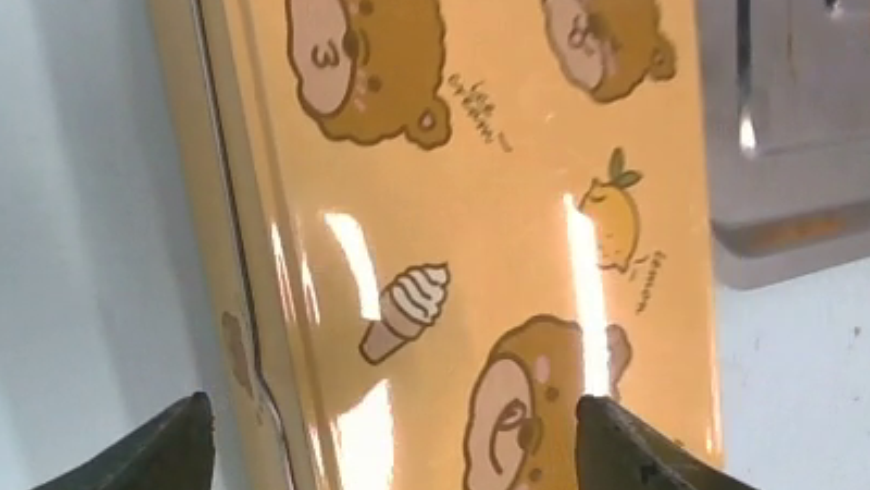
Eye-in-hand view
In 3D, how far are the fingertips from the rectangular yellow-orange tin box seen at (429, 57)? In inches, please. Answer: 2.7
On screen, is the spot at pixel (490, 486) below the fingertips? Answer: yes
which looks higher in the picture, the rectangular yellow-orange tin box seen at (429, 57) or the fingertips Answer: the rectangular yellow-orange tin box seen at (429, 57)
